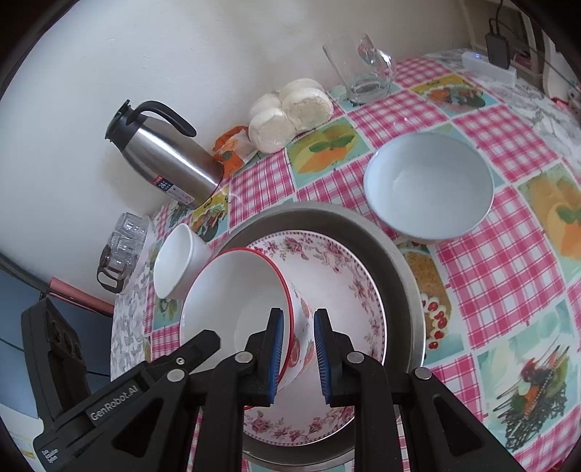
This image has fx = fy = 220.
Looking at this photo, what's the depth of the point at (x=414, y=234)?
~13.8 cm.
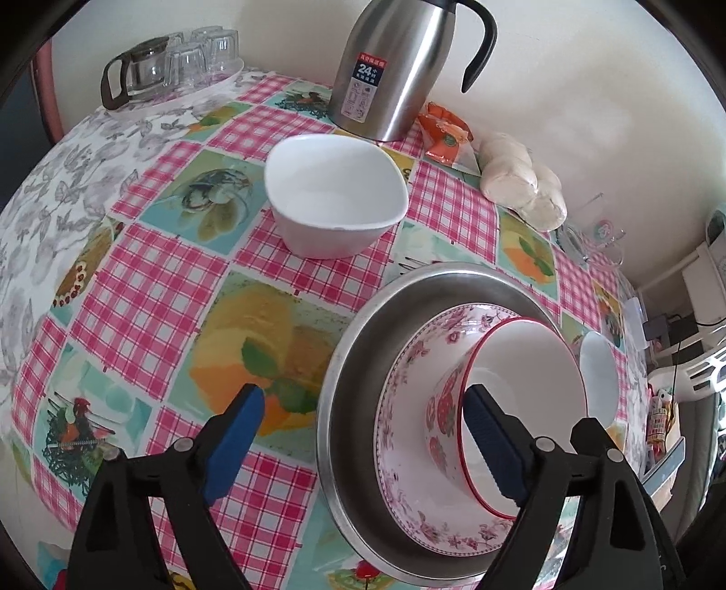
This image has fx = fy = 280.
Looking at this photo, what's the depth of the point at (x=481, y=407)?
~9.8 cm.
